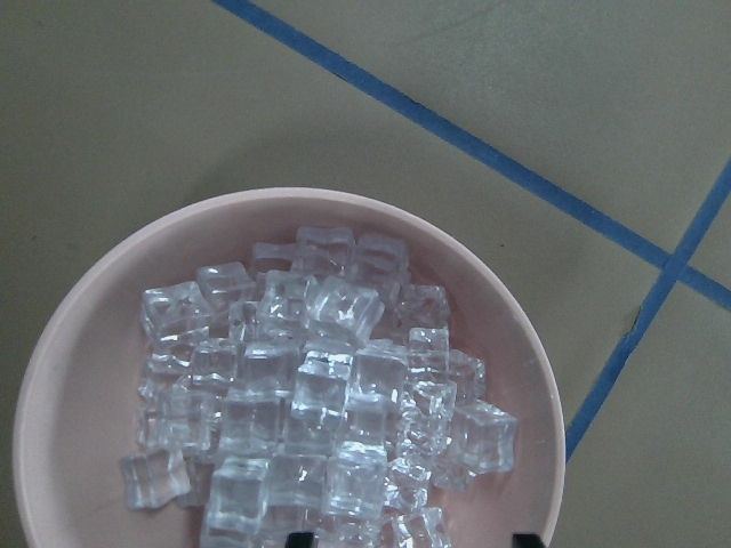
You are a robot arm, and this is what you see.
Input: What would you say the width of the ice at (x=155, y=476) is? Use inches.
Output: 1.0in
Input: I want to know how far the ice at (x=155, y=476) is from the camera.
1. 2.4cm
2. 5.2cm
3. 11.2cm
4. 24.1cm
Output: 4.
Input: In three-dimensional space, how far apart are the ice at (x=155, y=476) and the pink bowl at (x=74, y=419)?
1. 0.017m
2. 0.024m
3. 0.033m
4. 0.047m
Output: 4.
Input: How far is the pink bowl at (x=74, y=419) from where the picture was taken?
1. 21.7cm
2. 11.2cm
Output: 1.
